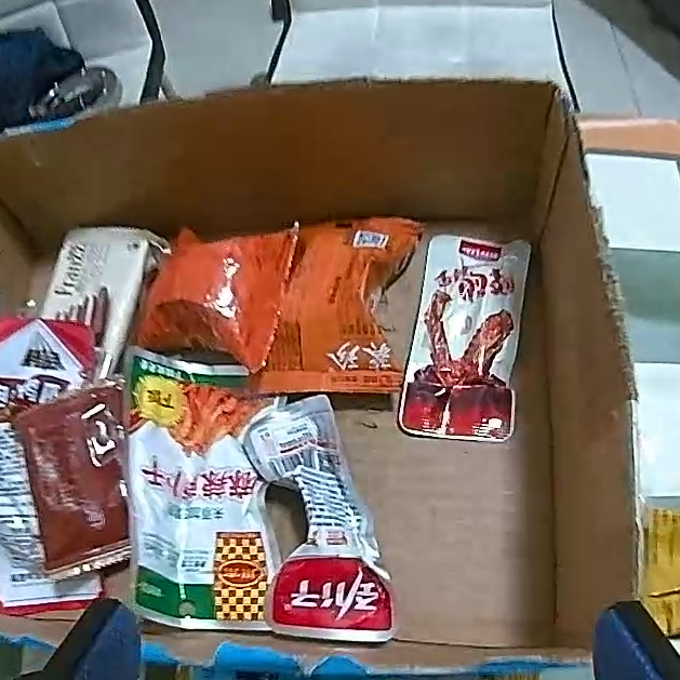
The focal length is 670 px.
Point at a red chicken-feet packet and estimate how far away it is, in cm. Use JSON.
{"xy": [465, 354], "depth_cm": 33.7}
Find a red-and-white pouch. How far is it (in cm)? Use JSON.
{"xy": [5, 439], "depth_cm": 32.0}
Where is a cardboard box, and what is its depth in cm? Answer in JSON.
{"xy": [597, 342], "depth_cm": 25.5}
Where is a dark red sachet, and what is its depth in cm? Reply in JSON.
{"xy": [72, 489], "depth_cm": 30.8}
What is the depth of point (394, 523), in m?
0.324
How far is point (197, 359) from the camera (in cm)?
37.0
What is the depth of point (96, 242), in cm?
35.8
